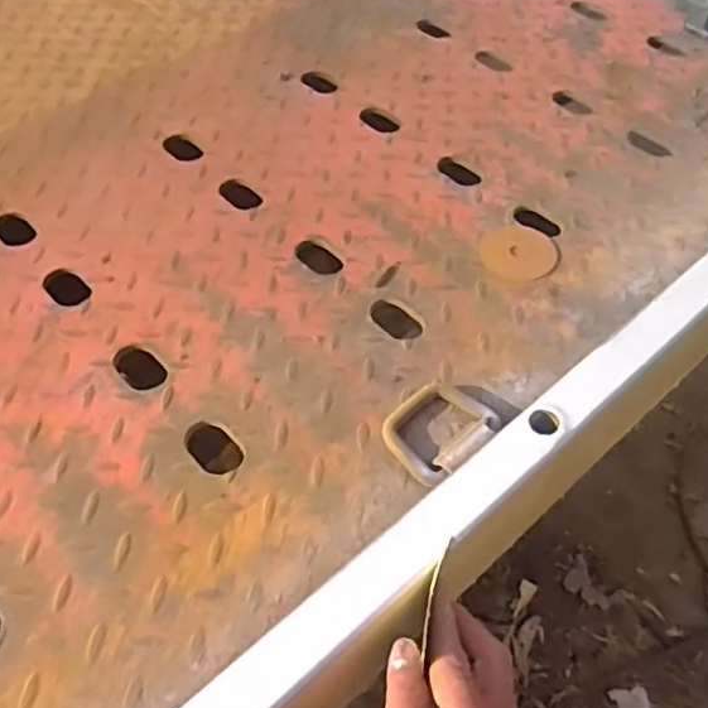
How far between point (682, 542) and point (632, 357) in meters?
1.10

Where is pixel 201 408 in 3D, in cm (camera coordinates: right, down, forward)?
(-12.5, 4.5, 60.4)

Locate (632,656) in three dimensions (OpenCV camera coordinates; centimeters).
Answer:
(53.7, 58.3, 135.5)

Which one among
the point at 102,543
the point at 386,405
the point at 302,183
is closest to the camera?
the point at 102,543

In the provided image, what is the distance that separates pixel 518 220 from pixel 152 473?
433mm

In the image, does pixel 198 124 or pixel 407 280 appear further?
pixel 198 124

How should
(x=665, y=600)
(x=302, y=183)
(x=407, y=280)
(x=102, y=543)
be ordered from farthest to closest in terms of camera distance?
(x=665, y=600), (x=302, y=183), (x=407, y=280), (x=102, y=543)

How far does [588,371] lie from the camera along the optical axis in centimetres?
55.6

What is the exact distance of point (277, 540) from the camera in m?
0.53

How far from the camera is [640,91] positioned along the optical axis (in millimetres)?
872

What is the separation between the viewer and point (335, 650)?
42.9 cm

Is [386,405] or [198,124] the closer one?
[386,405]

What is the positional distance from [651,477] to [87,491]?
4.542 ft

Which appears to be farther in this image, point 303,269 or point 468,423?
point 303,269

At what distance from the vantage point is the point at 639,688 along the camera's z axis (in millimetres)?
1319

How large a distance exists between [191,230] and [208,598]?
0.38m

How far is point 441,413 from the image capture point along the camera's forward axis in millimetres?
591

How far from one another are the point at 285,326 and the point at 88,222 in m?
0.25

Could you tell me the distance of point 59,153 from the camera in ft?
2.70

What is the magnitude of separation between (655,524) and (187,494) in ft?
4.22

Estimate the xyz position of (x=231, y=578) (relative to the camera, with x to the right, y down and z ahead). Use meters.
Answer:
(-0.085, 0.157, 0.510)

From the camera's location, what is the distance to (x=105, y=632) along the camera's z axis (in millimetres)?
490

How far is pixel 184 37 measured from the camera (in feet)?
3.23
